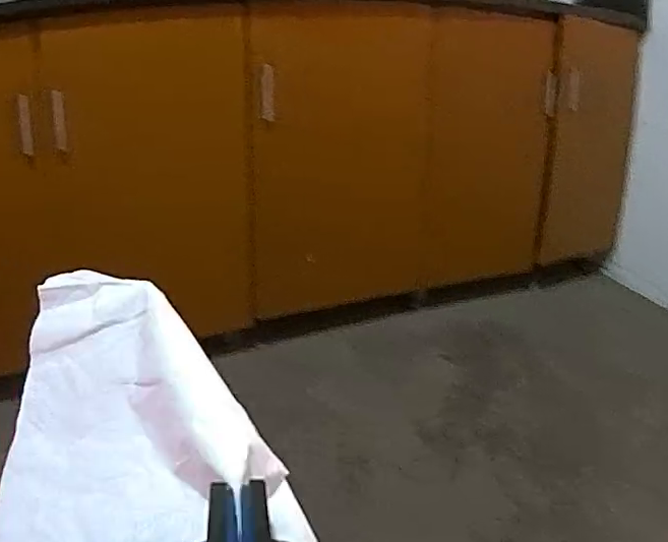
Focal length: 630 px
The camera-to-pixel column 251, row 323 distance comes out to 1.33 m.
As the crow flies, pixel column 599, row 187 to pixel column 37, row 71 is 1.47 m.
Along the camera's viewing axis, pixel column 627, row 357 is 1.40 m out.
